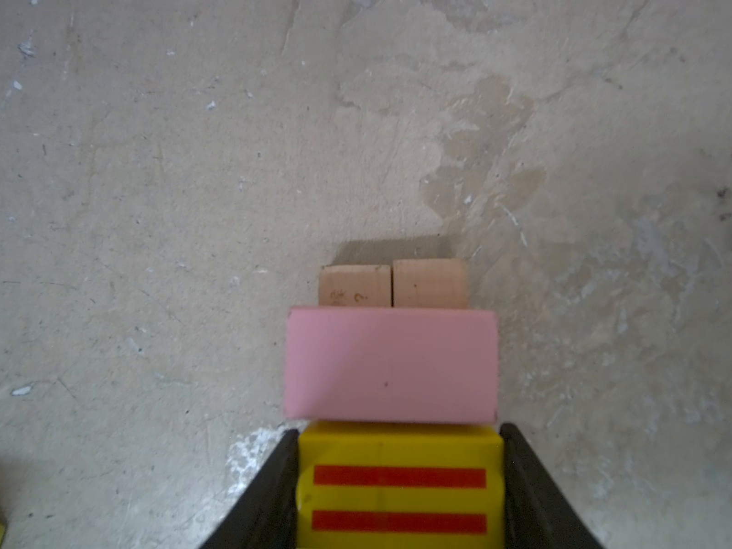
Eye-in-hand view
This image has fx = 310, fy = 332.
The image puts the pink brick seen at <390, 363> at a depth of 8.6 cm.
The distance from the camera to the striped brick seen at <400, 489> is 7.6 cm.
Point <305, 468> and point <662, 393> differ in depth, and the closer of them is point <305, 468>.
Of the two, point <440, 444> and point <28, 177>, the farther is point <28, 177>.
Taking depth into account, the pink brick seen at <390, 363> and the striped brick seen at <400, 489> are 2.8 cm apart.
